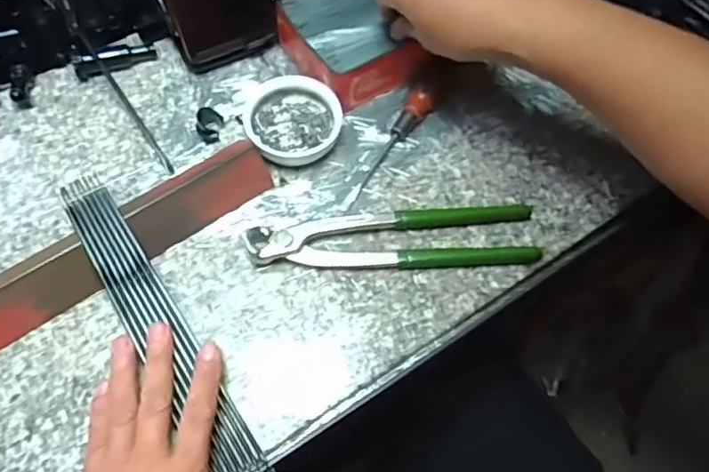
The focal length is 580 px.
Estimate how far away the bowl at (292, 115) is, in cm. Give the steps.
Edge pixels: (241, 121), (343, 121)
Physical size across the line of sight ≈ 7.8 cm
Size in the image = 343 - 241 = 102 px
Distance = focal length * physical size / size in the image = 580 * 7.8 / 102 = 44.4 cm
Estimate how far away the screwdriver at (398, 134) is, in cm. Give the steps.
Edge pixels: (425, 87), (349, 209)
Physical size across the line of sight ≈ 10.9 cm
Size in the image = sqrt((425 - 349)^2 + (209 - 87)^2) = 144 px
Distance = focal length * physical size / size in the image = 580 * 10.9 / 144 = 43.9 cm
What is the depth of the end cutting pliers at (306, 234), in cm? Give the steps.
Edge pixels: (252, 260), (538, 247)
Physical size across the line of sight ≈ 19.8 cm
Size in the image = sqrt((538 - 252)^2 + (260 - 247)^2) = 286 px
Distance = focal length * physical size / size in the image = 580 * 19.8 / 286 = 40.2 cm
